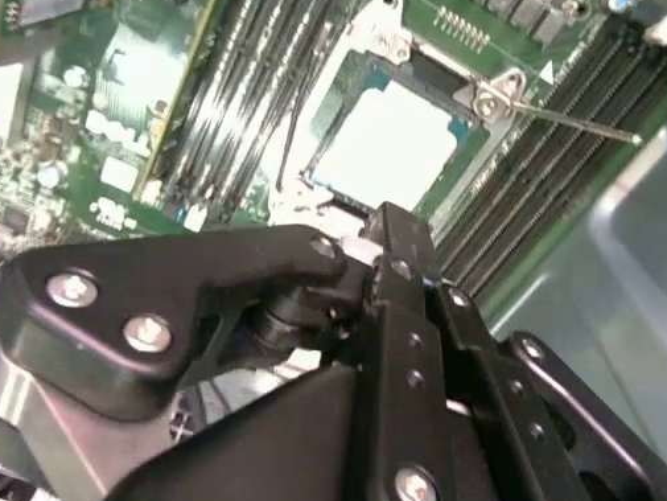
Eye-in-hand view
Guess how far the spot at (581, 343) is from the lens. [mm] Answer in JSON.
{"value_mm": 199}

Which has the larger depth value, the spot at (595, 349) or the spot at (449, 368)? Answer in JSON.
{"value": "spot at (595, 349)"}

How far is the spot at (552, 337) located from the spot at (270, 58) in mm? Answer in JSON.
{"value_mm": 161}

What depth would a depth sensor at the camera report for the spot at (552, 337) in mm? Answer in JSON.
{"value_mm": 216}

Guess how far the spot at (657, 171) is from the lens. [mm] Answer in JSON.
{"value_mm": 207}

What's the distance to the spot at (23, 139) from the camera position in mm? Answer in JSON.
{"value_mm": 227}

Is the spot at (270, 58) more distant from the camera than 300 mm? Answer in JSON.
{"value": false}

